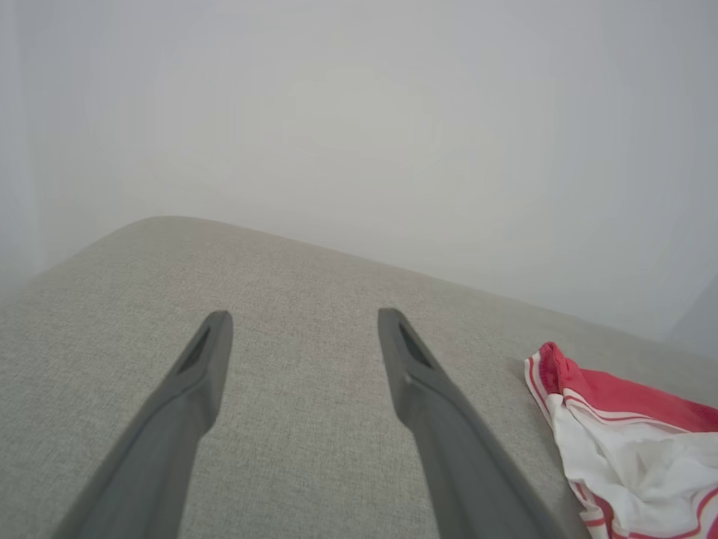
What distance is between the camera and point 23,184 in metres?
0.66

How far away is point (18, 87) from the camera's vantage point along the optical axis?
23.26 inches

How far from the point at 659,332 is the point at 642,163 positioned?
377 mm

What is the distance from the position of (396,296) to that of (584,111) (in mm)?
467

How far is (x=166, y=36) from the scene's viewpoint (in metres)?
0.56

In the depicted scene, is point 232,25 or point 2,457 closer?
point 2,457

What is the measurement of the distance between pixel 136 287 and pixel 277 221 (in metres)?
0.41

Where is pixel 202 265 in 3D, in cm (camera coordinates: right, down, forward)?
(-16.5, -0.4, 37.2)

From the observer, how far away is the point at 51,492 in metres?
0.17

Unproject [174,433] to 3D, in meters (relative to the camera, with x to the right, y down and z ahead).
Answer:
(-0.034, 0.030, 0.064)

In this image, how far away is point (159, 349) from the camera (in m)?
0.27

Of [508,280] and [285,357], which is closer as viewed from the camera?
[285,357]

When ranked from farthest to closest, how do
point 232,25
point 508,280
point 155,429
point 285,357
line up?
point 508,280, point 232,25, point 285,357, point 155,429

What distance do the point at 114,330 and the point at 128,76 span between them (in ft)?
1.79

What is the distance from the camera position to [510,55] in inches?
22.31

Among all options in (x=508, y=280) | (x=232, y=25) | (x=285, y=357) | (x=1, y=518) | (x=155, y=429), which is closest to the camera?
(x=155, y=429)

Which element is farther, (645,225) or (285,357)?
(645,225)

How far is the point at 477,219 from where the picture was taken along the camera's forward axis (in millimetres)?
704

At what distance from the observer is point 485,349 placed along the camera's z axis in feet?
1.19

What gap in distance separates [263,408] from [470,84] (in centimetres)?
56.8

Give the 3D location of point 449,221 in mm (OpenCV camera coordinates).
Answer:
(165, -89, 705)

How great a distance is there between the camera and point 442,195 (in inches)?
26.82

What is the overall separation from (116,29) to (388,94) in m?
0.47
